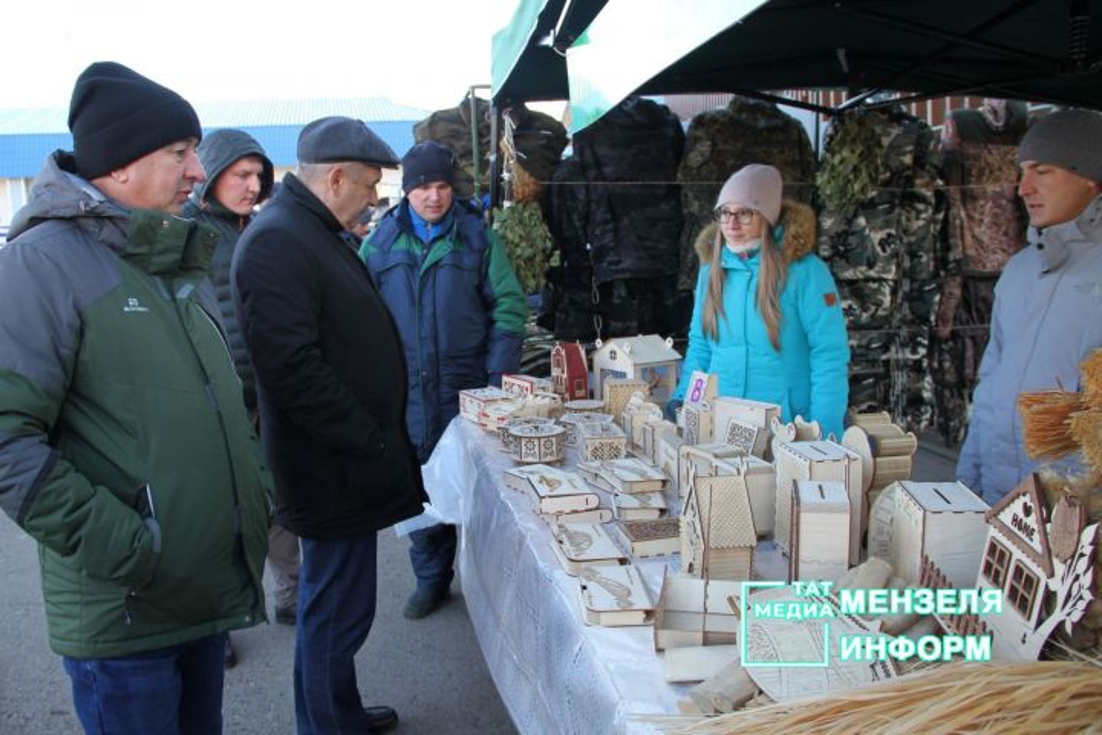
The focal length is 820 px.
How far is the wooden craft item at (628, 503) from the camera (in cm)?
187.2
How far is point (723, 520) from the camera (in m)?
1.46
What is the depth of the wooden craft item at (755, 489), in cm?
170.0
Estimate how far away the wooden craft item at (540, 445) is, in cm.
242.6
